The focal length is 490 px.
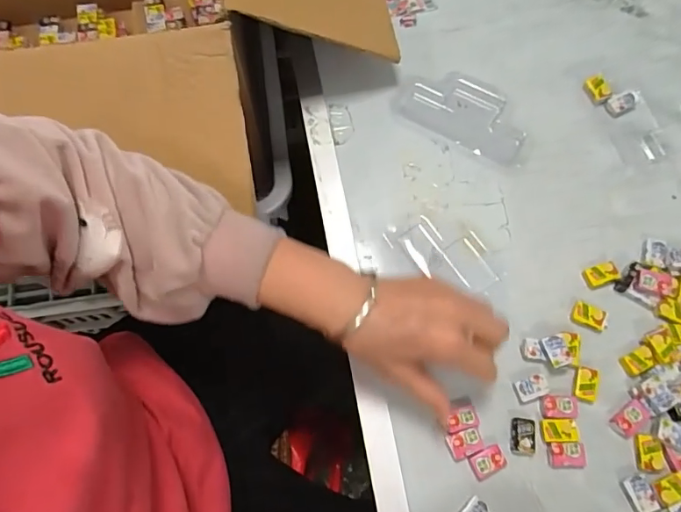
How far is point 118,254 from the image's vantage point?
1.008 ft

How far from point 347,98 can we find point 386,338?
0.28 meters

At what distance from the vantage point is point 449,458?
1.238 ft

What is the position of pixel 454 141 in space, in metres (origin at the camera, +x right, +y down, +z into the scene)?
(0.110, -0.110, 0.481)

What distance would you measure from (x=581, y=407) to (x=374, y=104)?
0.33m

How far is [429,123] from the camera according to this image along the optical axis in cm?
49.0

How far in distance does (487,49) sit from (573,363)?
32.3 centimetres

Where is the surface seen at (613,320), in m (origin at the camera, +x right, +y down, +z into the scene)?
(0.232, 0.055, 0.417)

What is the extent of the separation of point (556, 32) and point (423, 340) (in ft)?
1.29

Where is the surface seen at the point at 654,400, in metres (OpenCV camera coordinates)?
(0.243, 0.113, 0.379)

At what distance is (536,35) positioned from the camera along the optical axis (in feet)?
1.71

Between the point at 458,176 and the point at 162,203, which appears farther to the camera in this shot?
the point at 458,176

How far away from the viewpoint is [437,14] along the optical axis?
1.773ft

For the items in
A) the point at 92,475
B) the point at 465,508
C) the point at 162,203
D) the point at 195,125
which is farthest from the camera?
the point at 195,125

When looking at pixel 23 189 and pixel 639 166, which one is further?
pixel 639 166

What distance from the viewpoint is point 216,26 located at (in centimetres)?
39.2

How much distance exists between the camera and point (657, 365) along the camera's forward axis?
394 mm

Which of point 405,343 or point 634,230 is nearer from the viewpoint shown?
point 405,343

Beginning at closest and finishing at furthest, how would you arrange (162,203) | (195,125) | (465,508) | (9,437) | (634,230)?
1. (9,437)
2. (162,203)
3. (465,508)
4. (195,125)
5. (634,230)

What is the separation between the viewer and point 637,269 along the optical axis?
0.42m

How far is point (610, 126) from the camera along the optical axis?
486 millimetres

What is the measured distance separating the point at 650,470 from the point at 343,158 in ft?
1.20

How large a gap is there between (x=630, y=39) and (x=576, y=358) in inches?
13.70
